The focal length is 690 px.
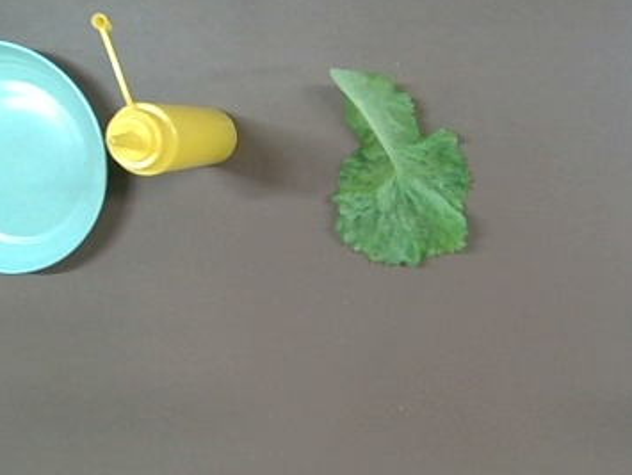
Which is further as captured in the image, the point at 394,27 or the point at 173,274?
the point at 173,274

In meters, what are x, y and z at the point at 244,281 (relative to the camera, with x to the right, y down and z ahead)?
(-0.062, 0.041, 0.620)

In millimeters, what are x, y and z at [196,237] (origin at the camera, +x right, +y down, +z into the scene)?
(-105, 1, 624)

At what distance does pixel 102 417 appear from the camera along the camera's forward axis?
2.193 ft

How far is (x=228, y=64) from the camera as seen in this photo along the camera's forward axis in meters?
0.596

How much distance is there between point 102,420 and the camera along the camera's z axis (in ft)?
2.195

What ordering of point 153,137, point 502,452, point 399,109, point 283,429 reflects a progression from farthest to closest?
point 283,429
point 502,452
point 399,109
point 153,137

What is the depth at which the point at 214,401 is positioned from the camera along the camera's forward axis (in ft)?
2.109

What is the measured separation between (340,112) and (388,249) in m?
0.121

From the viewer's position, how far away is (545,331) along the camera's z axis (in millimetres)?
573

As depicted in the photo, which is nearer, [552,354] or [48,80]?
[552,354]

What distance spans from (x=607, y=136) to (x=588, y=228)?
0.248 ft

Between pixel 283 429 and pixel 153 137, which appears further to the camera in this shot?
pixel 283 429

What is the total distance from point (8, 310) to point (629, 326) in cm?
56.6

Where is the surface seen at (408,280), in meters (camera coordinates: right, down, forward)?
(0.080, 0.037, 0.590)

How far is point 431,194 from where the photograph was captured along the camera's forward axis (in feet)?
1.846

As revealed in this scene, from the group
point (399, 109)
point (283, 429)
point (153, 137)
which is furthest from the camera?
point (283, 429)

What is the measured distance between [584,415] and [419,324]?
0.545 ft

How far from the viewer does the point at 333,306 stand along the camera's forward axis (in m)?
0.607

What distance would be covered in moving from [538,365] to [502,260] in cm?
9.8

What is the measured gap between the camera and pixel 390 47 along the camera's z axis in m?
0.567

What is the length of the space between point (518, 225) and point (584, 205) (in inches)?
2.18

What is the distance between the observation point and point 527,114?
55.3 cm
